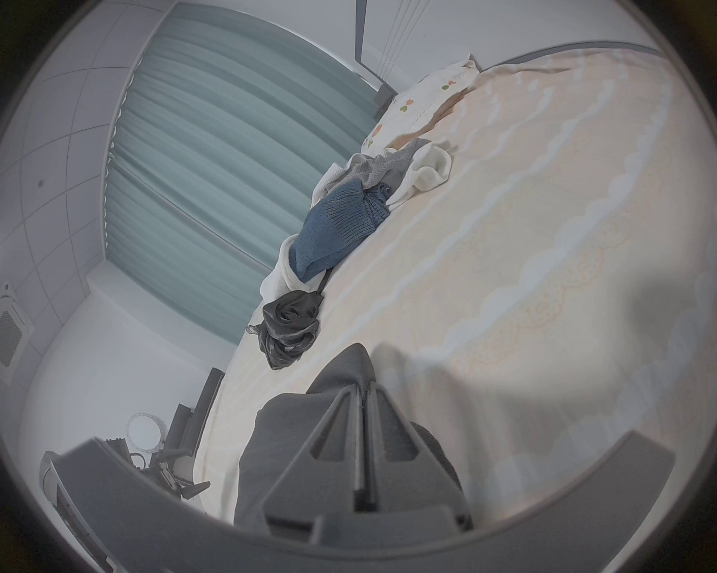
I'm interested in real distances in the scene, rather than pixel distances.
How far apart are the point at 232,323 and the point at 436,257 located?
2724 mm

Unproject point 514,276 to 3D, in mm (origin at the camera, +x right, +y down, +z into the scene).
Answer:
(89, -6, 92)

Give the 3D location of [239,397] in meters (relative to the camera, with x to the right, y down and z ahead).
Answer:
(-0.364, 0.335, 0.488)

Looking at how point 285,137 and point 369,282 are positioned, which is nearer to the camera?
point 369,282

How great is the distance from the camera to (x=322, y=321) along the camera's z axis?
28.4cm

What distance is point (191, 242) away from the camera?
1.52 meters

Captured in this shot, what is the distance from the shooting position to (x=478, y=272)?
0.377 ft

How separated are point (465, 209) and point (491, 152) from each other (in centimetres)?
9.3

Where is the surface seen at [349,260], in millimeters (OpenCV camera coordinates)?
(-15, -45, 328)

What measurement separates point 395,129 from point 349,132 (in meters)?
0.99

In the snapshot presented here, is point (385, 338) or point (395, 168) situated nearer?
point (385, 338)

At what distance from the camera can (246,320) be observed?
85.21 inches

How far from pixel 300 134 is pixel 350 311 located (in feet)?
4.78

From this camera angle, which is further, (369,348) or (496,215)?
(369,348)

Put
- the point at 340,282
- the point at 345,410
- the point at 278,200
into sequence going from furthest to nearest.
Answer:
1. the point at 278,200
2. the point at 340,282
3. the point at 345,410

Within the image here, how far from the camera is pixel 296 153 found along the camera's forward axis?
3.900 ft

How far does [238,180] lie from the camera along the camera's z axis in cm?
125.6

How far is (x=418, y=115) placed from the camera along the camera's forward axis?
14.66 inches

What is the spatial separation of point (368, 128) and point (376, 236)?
1310mm

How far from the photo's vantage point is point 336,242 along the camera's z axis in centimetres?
32.1

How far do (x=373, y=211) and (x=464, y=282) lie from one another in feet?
0.74

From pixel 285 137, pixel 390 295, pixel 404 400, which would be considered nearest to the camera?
pixel 404 400

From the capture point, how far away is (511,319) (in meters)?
0.08
